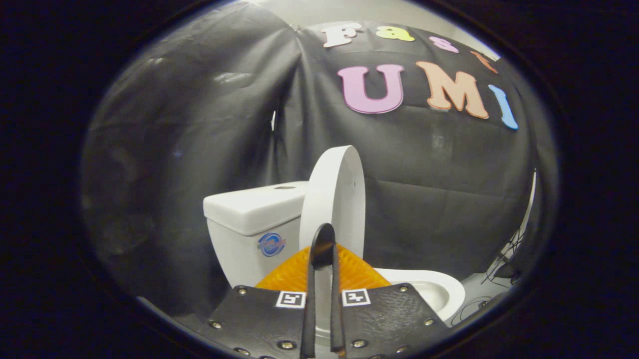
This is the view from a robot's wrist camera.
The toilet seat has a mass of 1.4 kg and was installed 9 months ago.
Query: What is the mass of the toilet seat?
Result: 1.4 kg
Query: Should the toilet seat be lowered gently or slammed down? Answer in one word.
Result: Gently
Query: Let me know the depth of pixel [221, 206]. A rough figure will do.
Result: Somewhere near 19 cm.
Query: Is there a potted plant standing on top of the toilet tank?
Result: No, there is no potted plant on the tank.
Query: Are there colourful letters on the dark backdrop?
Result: Yes, there are.
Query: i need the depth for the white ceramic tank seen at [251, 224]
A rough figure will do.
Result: It's roughly 18 cm from the lens.
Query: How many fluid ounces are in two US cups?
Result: 16 fluid ounces
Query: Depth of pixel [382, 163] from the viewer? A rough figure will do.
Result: Estimated at 67 cm.
